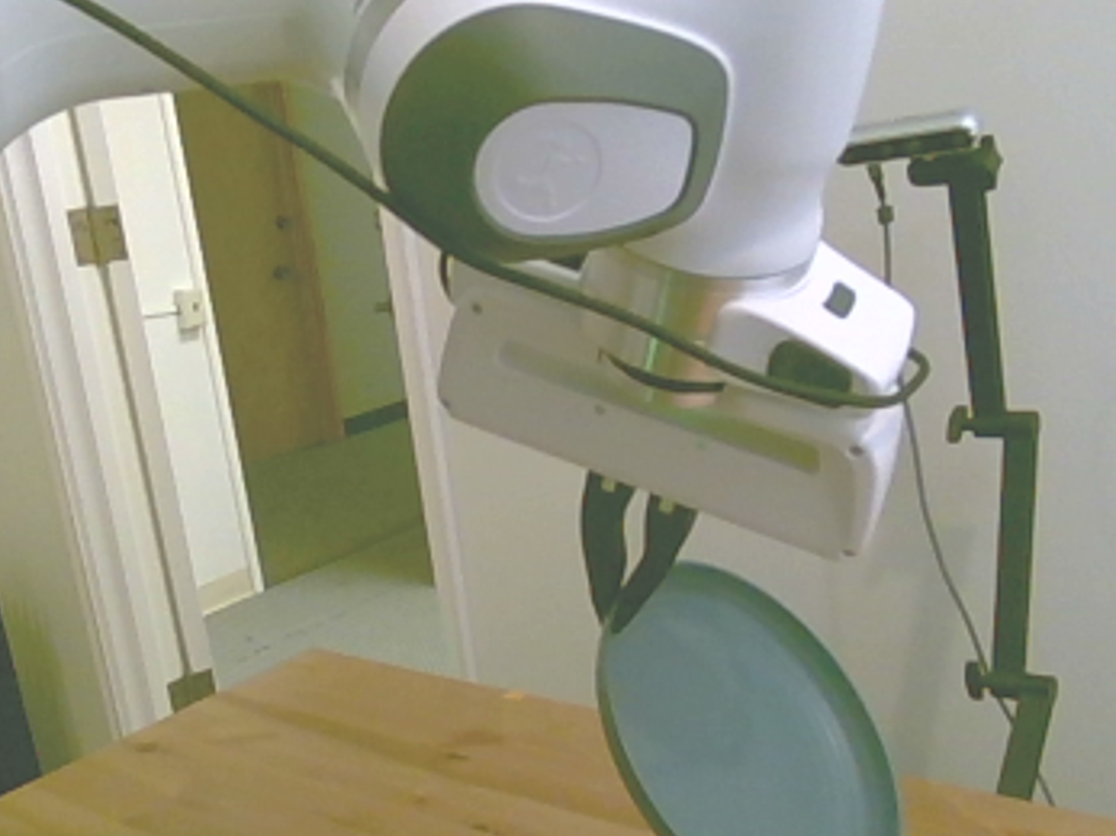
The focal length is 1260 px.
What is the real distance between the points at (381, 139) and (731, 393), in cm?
18.2
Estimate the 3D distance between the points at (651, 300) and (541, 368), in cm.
8.7
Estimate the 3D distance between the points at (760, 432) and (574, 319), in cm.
8.8
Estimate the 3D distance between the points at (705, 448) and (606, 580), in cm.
10.5
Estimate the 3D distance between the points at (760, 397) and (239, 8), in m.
0.237
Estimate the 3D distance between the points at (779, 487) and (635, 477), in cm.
6.5
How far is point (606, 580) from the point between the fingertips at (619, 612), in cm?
3.1
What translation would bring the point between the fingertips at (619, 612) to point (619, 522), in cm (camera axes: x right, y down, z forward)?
-0.5, -4.5, -4.9
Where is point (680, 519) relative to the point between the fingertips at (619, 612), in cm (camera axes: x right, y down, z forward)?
2.1, -4.7, -6.6
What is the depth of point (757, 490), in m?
0.520
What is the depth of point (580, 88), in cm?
36.6
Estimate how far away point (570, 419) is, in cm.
54.2
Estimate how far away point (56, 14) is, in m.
0.415
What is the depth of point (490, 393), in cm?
55.4
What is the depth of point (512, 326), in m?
0.527
